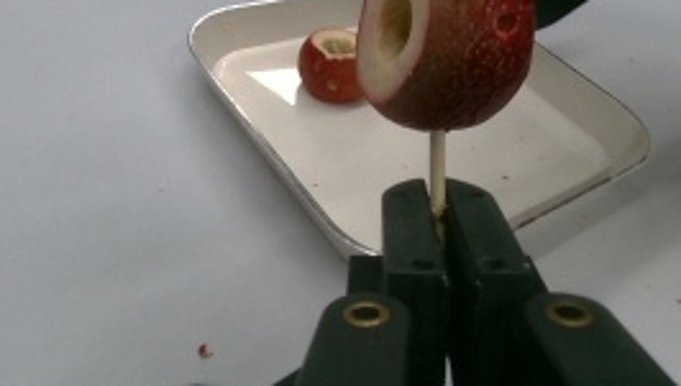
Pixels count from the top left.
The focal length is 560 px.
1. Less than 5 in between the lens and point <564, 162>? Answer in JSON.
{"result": false}
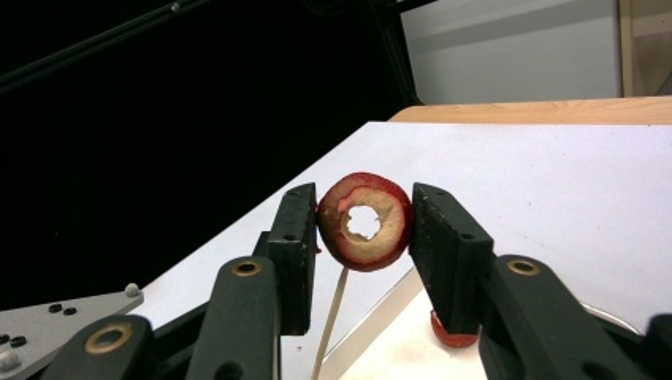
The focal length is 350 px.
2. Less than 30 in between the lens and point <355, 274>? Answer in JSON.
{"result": true}
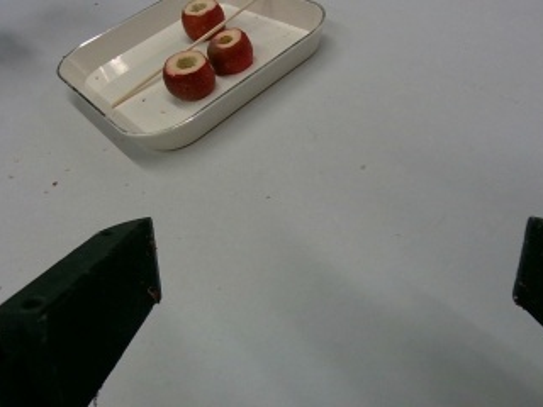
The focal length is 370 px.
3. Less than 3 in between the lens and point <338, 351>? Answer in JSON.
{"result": false}
